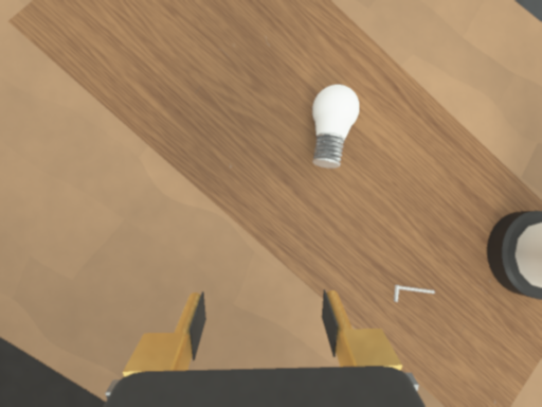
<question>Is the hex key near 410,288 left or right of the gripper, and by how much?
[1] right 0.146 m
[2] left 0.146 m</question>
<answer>[1]</answer>
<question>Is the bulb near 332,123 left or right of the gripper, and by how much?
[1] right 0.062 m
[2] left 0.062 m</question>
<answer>[1]</answer>
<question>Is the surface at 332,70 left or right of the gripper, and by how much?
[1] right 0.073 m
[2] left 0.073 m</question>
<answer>[1]</answer>
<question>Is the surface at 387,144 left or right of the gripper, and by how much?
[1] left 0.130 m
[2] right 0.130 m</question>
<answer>[2]</answer>
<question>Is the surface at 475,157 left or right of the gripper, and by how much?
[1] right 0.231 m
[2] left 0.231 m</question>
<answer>[1]</answer>
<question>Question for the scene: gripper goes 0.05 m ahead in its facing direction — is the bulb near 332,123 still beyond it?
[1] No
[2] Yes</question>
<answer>[2]</answer>
